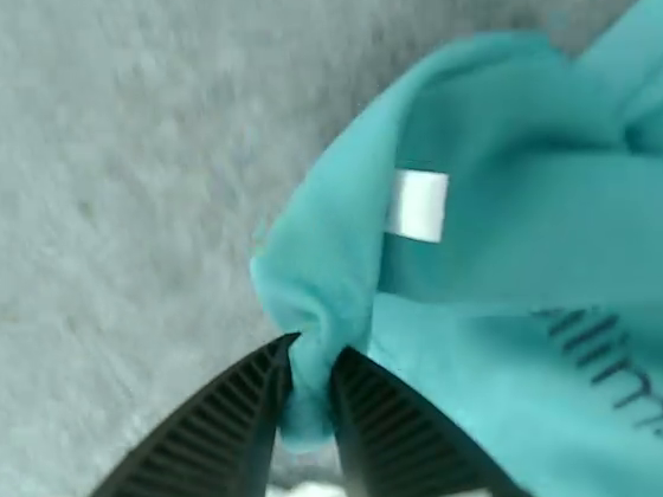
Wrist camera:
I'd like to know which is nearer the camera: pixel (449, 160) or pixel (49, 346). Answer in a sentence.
Of pixel (449, 160) and pixel (49, 346), the lower depth value goes to pixel (449, 160).
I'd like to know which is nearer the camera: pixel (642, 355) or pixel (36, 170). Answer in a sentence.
Of pixel (642, 355) and pixel (36, 170), the lower depth value goes to pixel (642, 355).
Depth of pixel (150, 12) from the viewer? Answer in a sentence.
Measured from the camera, pixel (150, 12) is 0.192 m away.
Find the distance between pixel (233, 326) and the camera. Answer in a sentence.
The camera is separated from pixel (233, 326) by 0.190 m.
